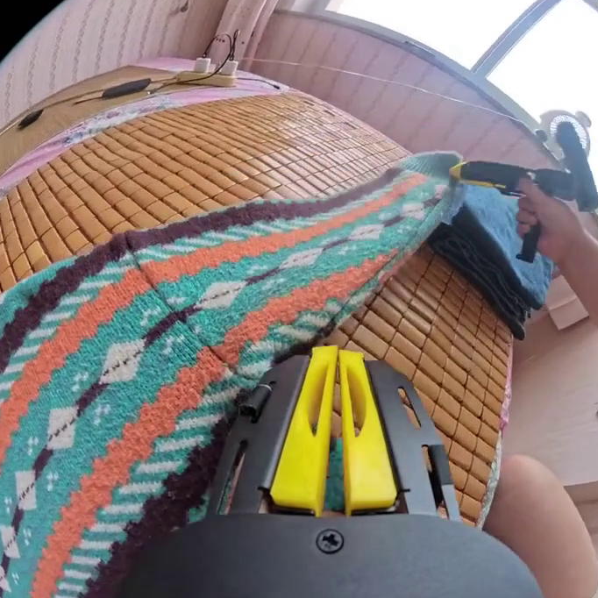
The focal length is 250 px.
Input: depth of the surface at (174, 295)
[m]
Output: ~0.191 metres
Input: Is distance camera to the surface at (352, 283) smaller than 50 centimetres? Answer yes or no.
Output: yes
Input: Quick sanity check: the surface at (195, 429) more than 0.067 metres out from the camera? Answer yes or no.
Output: yes
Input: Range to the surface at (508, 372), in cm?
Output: ~27.9 centimetres
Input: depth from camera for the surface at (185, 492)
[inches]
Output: ~4.5 inches
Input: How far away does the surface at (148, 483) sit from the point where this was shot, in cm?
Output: ~11.0 centimetres
